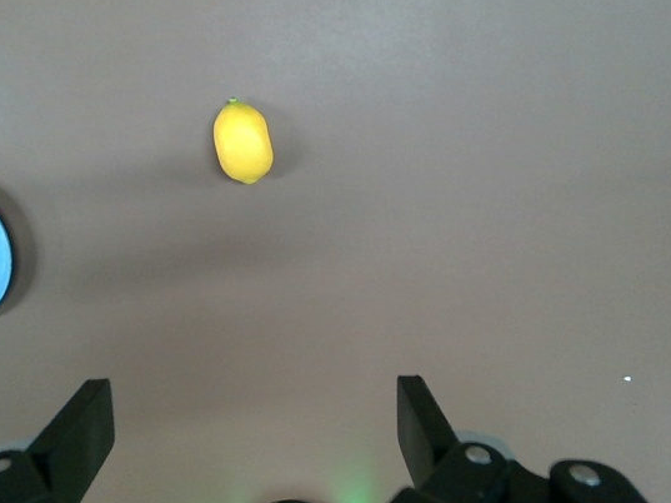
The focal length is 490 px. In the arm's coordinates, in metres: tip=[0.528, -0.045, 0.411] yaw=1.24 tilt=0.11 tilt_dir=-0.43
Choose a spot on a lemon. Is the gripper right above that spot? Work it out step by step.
Lemon: at (241, 137)
Going straight down, the gripper lands at: (279, 177)
Error right in the picture ≈ -0.037 m
Error up in the picture ≈ 0.052 m
Picture right, in the arm's axes = (cos(yaw), sin(yaw)) = (cos(1.24), sin(1.24)) = (0.325, 0.946)
Picture up, in the arm's axes = (-sin(yaw), cos(yaw)) = (-0.946, 0.325)
Move = error right * picture right + error up * picture up = -0.037 * (0.325, 0.946) + 0.052 * (-0.946, 0.325) = (-0.061, -0.018) m
Goal = tip + move = (0.528, -0.045) + (-0.061, -0.018) = (0.467, -0.063) m
Length of the move = sqrt((-0.061)^2 + (-0.018)^2) = 0.064 m
Lined up (within 0.02 m)? 0.064 >= 0.02, so no
